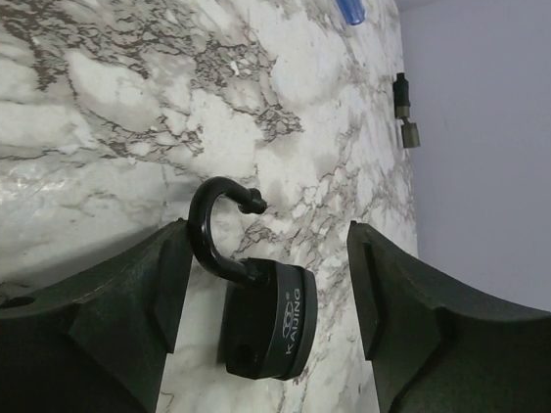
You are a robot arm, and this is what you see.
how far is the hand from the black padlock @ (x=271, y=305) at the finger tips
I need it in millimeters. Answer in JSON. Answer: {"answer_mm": 45}
